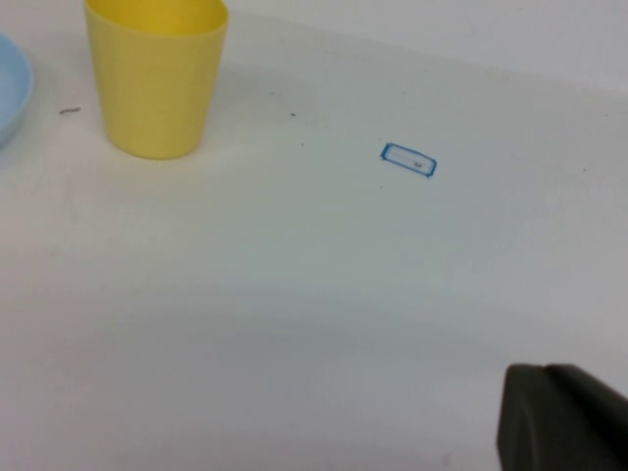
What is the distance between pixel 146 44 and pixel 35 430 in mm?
176

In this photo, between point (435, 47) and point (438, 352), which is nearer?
point (438, 352)

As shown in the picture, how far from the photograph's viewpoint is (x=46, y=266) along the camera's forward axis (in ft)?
0.875

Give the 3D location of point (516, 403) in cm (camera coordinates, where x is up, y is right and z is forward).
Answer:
(-2.9, 3.7, 10.6)

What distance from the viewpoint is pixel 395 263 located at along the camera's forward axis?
1.047 feet

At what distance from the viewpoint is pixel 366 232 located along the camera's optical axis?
1.085 feet

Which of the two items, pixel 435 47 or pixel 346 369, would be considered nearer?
pixel 346 369

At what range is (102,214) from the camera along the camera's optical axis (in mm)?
296

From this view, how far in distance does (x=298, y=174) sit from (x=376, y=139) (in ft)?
0.239

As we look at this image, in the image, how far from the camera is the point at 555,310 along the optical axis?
32.2cm

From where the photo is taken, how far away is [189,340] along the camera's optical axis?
0.257 metres

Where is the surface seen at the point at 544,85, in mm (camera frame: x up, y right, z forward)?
(133, 203, 509)

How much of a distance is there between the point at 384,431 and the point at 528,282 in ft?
0.449

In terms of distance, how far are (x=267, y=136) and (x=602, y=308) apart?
8.61 inches

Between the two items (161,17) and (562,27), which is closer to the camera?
(161,17)

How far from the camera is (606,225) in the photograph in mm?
388

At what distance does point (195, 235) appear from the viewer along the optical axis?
11.82 inches

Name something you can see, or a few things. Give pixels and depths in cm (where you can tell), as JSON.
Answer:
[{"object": "cup", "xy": [156, 79], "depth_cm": 29.6}, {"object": "plate", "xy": [11, 93]}]
